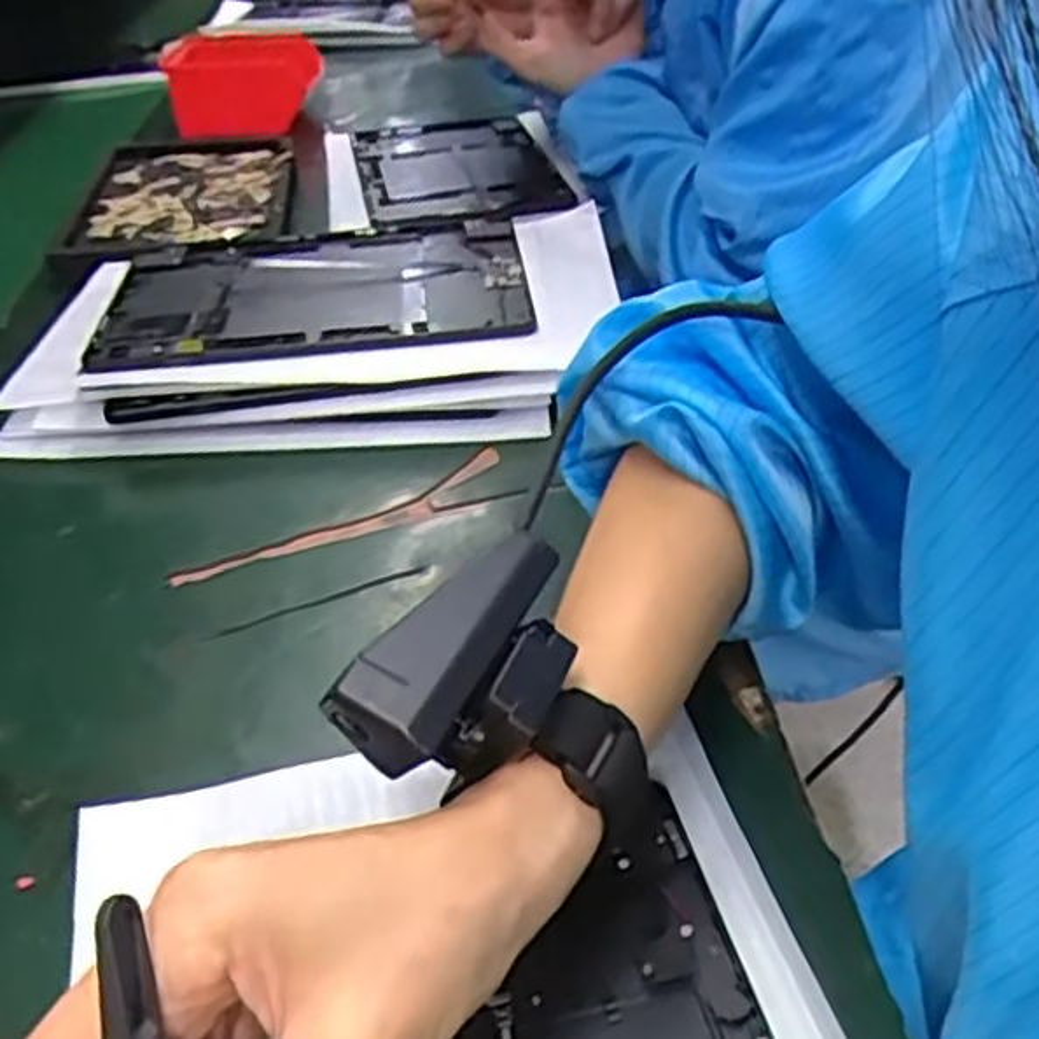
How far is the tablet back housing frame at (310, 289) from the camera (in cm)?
61.2
